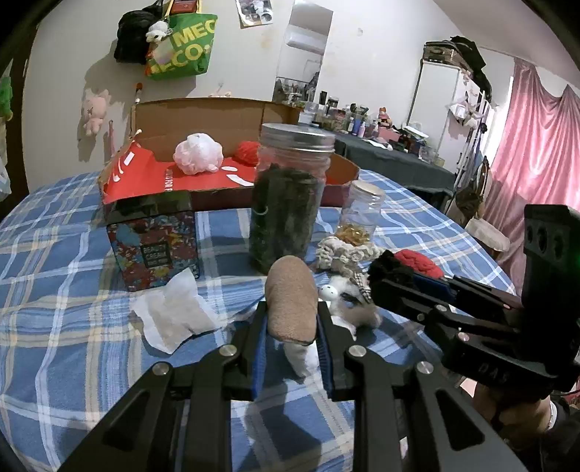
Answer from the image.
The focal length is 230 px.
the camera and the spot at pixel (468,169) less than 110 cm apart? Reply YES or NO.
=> NO
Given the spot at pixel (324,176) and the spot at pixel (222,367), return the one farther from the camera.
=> The spot at pixel (324,176) sits farther back.
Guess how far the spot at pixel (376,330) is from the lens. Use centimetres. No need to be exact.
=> The camera is 17 cm from the spot at pixel (376,330).
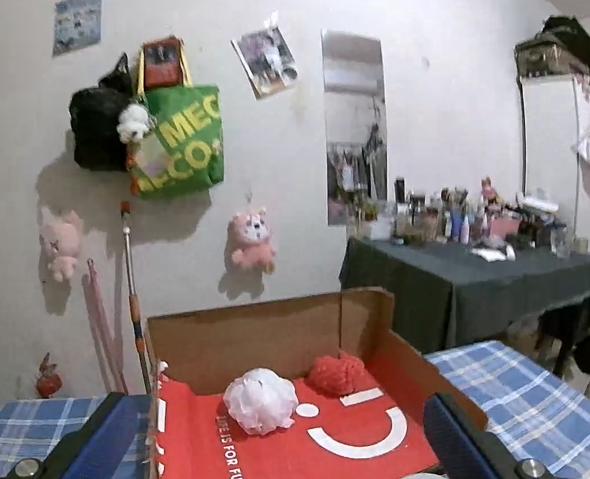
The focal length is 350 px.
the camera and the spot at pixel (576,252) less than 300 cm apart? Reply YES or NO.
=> YES
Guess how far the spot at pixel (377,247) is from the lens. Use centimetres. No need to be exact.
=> The camera is 130 cm from the spot at pixel (377,247).
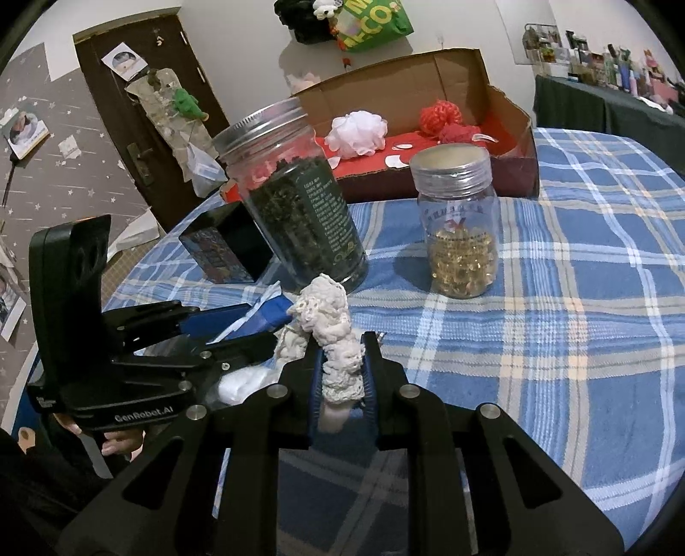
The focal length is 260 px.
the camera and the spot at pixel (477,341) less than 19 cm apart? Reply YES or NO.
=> YES
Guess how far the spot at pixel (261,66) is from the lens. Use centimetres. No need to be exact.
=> The camera is 113 cm from the spot at pixel (261,66).
